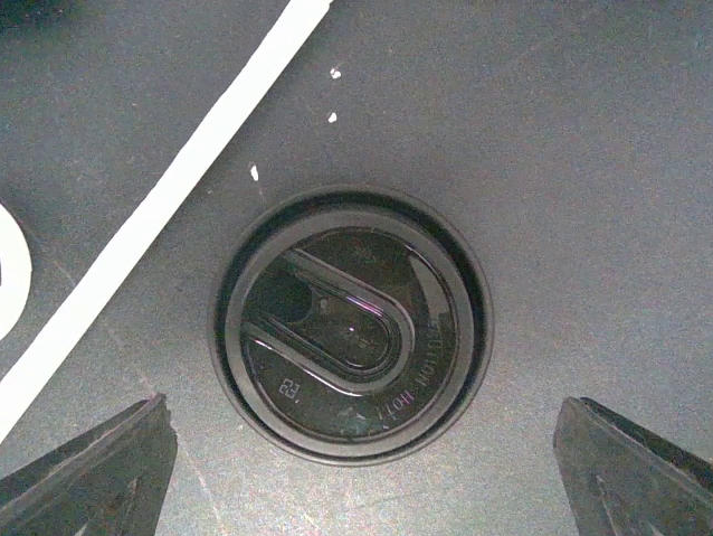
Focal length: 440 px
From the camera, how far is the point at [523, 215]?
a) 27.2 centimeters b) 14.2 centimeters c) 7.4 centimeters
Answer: b)
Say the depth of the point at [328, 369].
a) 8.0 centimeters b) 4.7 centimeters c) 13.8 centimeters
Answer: c)
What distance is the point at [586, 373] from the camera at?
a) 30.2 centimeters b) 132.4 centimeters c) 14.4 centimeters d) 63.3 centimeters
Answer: c)
